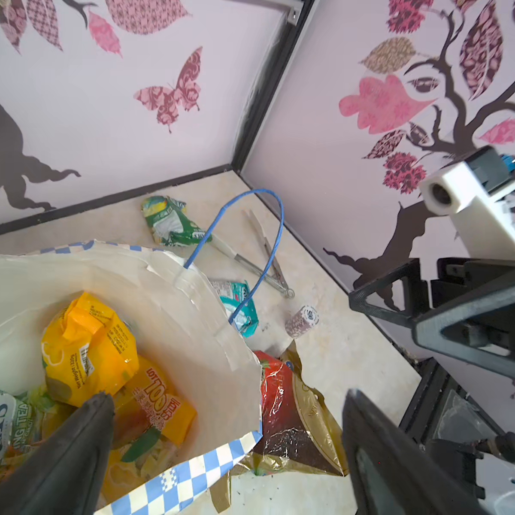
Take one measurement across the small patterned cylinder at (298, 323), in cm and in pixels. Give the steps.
True size ~ 7.9 cm
Edges: (287, 333), (316, 310)
Apparent size = sqrt((316 - 287)**2 + (333 - 310)**2) = 37 px
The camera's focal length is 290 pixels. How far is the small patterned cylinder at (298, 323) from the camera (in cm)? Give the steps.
Distance = focal length * true size / apparent size = 290 * 7.9 / 37 = 61.9 cm
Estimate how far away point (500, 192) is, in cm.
21.4
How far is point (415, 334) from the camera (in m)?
0.188
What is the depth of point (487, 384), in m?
0.657
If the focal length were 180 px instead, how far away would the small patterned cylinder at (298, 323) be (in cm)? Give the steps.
Distance = focal length * true size / apparent size = 180 * 7.9 / 37 = 38.4 cm
